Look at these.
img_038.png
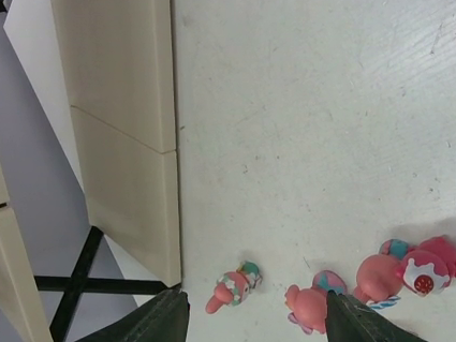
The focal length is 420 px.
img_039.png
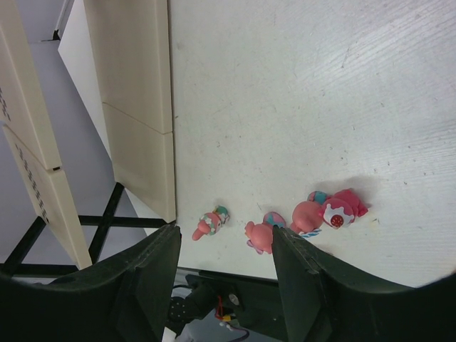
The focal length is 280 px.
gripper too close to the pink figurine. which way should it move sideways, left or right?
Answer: left
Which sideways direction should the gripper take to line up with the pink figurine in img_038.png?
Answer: right
